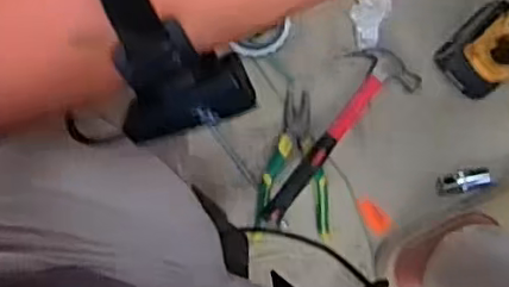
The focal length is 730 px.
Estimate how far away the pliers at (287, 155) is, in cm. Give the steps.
Opposite edges: (289, 89), (325, 238)
Actual span parallel to the image plane ≈ 20.3 cm
Span in the image = sqrt((325 - 289)^2 + (238 - 89)^2) = 153 px
Distance from the camera = focal length * actual span / span in the image = 730 * 20.3 / 153 = 96.9 cm
